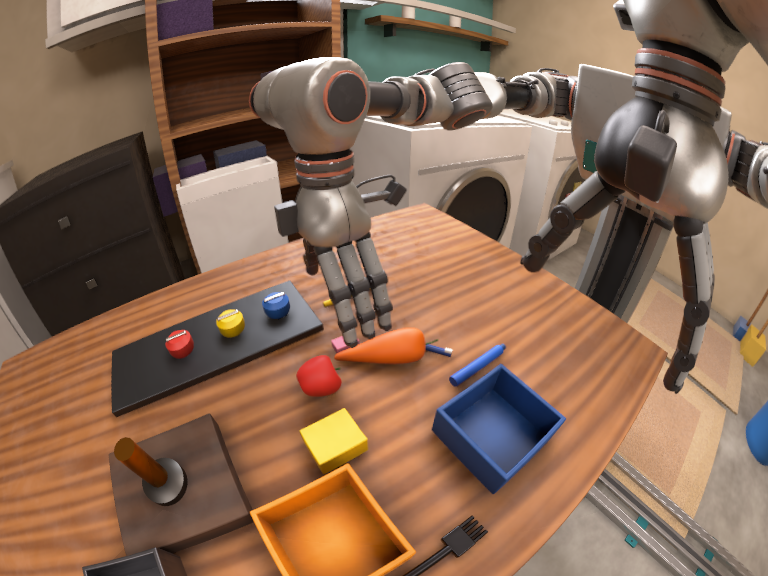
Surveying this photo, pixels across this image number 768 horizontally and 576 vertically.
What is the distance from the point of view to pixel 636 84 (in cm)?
12.1

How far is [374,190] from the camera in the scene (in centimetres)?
142.1

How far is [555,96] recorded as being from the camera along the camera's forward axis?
58.0cm

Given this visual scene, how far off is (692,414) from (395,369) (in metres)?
1.779

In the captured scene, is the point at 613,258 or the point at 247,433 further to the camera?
the point at 613,258

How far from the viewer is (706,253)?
0.387ft

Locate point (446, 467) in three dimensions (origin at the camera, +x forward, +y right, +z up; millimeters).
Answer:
(325, 70, -201)

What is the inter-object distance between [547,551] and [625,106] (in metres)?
1.259

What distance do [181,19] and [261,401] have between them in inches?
64.20

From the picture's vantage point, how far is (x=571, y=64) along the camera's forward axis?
2076 mm

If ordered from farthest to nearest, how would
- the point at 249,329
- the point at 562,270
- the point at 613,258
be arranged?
1. the point at 562,270
2. the point at 613,258
3. the point at 249,329

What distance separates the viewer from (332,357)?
457mm

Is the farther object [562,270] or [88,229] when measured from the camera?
[562,270]

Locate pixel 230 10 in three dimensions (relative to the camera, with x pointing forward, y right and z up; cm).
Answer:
(125.9, -88.4, 159.9)

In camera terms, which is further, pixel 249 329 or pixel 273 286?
pixel 273 286

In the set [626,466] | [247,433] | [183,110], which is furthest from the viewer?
[183,110]

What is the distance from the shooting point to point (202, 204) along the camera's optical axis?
133.4 cm

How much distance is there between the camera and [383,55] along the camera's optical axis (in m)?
2.164

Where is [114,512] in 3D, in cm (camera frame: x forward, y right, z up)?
(23.1, -32.5, -27.1)

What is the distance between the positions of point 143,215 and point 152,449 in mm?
1206

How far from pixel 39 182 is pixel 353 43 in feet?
7.267

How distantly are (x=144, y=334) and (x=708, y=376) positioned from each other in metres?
2.536

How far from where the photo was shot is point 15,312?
0.903 metres
